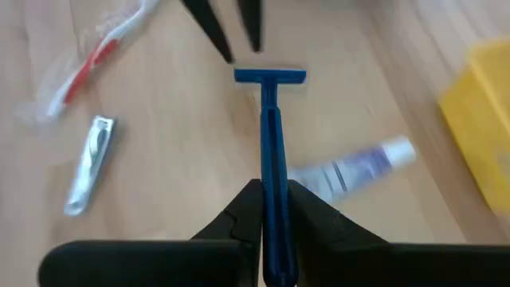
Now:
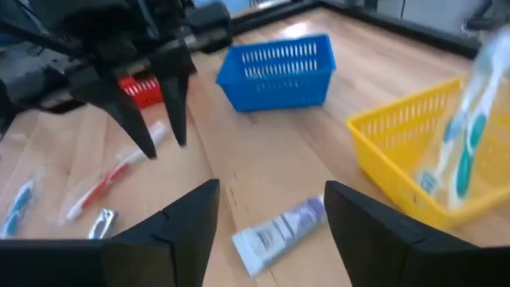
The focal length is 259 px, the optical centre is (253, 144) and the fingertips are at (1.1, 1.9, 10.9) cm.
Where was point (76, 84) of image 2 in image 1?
out of view
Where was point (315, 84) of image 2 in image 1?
out of view
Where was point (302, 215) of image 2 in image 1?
[361, 170]
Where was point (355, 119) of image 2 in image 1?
[484, 50]
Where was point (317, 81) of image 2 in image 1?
out of view
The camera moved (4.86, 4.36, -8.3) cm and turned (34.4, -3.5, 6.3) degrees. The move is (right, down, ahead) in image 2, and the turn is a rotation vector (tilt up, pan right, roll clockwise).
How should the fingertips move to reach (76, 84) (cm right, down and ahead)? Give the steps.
Same point in image 1: out of view, so can't triangulate
Depth by eye ≈ 19.6 cm
Right of the camera ≈ -13.6 cm
Down from the camera ≈ -4.6 cm
Offset = (right, down, depth) - fingertips = (-13.6, -4.6, 19.6) - (1.1, 1.9, 10.9) = (-14.7, -6.5, 8.7) cm
Would closing now pinch that exact spot? no
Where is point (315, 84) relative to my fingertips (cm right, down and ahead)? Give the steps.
Same point in image 1: out of view, so can't triangulate
Depth by eye ≈ 32.2 cm
Right of the camera = (x - centre x) * depth / focal length = (315 - 253) * 32.2 / 259 = 7.7 cm
Down from the camera = (y - centre y) * depth / focal length = (84 - 144) * 32.2 / 259 = -7.5 cm
Offset = (right, down, depth) - fingertips = (7.7, -7.5, 32.2) - (1.1, 1.9, 10.9) = (6.6, -9.4, 21.3) cm
Would closing now pinch that exact spot? no
